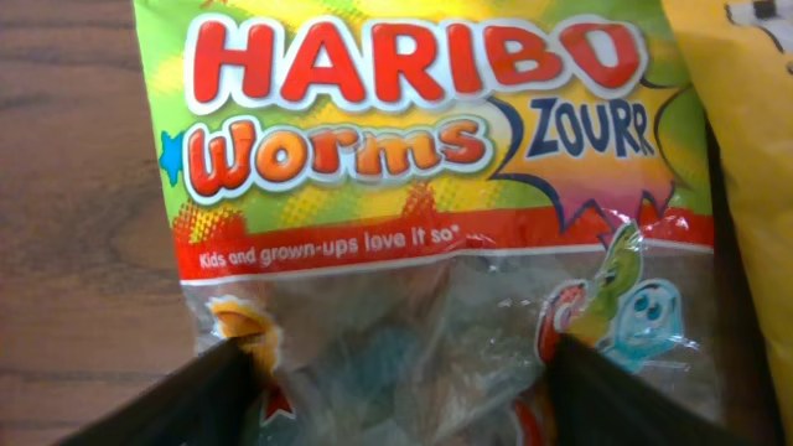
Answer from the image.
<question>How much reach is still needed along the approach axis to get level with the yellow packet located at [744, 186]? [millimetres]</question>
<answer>15 millimetres from the fingertips.</answer>
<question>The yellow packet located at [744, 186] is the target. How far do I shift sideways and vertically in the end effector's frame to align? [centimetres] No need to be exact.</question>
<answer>You'd move 8 centimetres right and 4 centimetres up.</answer>
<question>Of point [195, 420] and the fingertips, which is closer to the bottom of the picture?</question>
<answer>Point [195, 420] is nearer the bottom of the picture than the fingertips.</answer>
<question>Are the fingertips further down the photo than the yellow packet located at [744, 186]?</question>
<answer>Yes.</answer>
